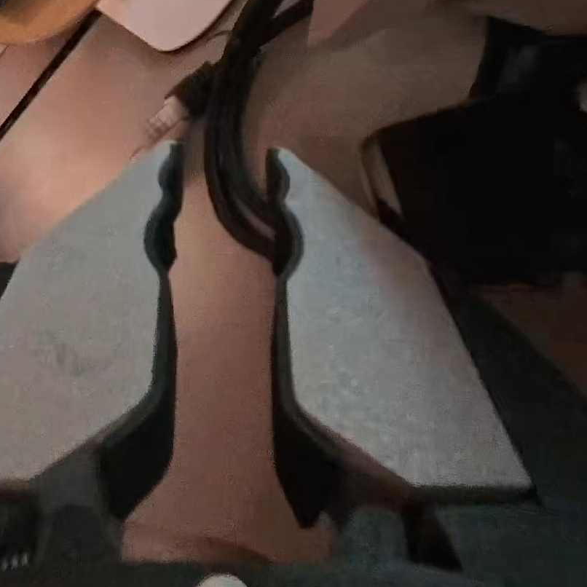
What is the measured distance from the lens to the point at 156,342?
8.0 centimetres

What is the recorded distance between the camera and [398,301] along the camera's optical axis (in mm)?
91

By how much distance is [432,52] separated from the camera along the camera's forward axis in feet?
0.645

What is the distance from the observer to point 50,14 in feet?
0.635

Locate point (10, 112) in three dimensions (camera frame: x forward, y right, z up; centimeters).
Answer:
(37.6, -20.1, 12.8)

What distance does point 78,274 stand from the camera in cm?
9.0

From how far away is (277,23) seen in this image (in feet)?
0.770

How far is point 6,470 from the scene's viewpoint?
0.214ft

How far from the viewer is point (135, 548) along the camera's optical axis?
0.193m

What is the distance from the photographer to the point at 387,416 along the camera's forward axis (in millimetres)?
76
